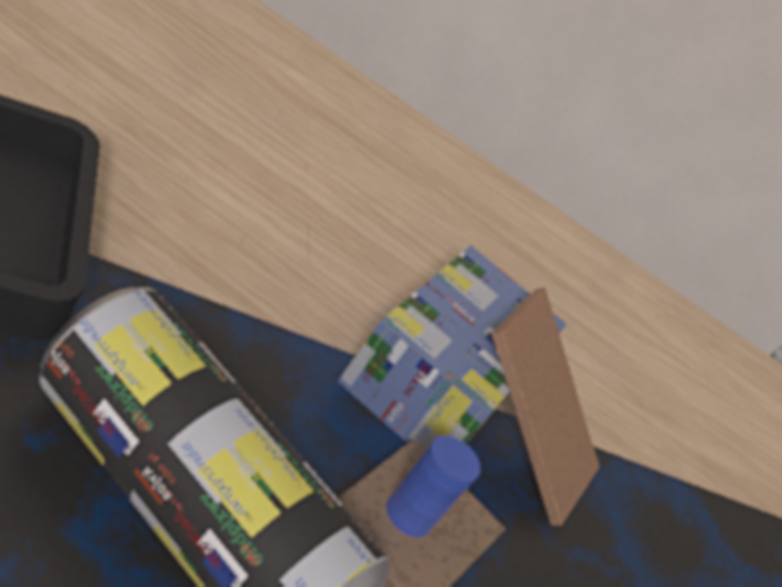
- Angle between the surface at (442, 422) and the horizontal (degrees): 90
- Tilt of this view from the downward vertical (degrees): 55
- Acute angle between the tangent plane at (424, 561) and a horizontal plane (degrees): 0
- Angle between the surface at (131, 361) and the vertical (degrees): 56
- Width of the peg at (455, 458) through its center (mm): 20
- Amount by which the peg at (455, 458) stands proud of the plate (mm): 36
